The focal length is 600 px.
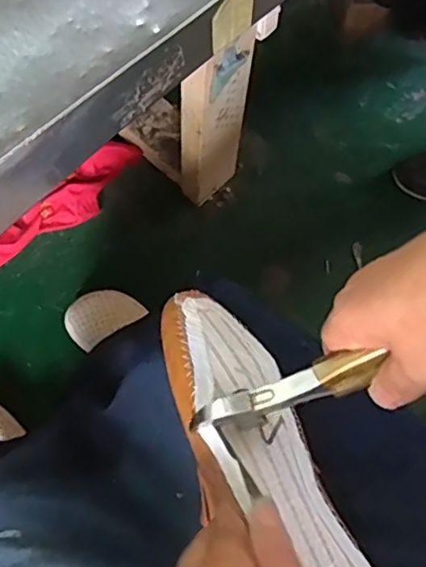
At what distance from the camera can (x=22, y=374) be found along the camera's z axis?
3.271ft

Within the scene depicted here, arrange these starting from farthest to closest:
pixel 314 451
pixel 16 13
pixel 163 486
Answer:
pixel 163 486 > pixel 314 451 > pixel 16 13

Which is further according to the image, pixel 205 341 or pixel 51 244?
pixel 51 244

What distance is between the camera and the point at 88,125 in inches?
15.22

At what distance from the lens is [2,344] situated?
1.010 metres

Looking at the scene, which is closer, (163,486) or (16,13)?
(16,13)

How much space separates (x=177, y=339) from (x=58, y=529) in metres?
0.160

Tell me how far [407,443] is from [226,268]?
0.662 meters

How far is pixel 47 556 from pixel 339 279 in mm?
735

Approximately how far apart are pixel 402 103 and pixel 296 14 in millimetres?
327

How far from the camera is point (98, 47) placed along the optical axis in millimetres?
387

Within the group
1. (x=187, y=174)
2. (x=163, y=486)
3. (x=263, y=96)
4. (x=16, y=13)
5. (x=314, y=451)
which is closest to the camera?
(x=16, y=13)

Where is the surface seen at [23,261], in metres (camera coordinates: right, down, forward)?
(-0.340, -0.042, 1.061)

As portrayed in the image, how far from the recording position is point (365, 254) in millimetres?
1100

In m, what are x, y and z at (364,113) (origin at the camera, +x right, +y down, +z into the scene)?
(0.303, -0.347, 1.205)

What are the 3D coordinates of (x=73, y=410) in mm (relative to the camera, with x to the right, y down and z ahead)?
(-130, 113, 571)

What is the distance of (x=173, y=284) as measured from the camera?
3.573 ft

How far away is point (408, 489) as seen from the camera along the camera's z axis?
0.440 meters

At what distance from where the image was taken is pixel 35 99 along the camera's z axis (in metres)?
0.371

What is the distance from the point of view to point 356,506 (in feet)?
1.410

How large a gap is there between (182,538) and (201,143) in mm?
560

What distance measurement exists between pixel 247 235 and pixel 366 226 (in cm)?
21.6

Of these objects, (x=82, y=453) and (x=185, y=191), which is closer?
(x=82, y=453)
